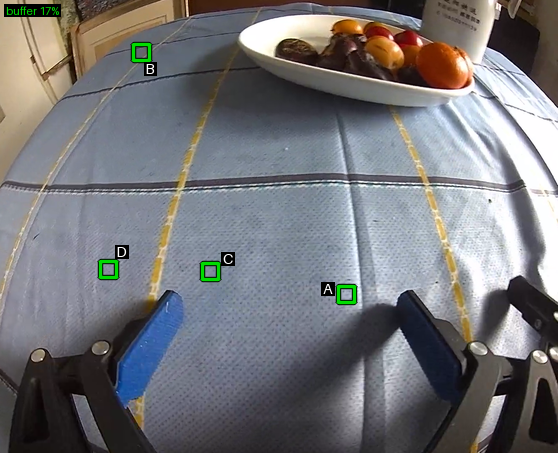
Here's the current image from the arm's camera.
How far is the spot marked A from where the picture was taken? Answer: about 4.5 in
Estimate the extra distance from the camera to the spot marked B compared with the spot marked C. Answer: about 7.4 in
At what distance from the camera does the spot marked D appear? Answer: about 4.9 in
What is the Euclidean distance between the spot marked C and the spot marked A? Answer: about 2.6 in
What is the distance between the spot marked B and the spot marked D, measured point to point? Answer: about 15.2 in
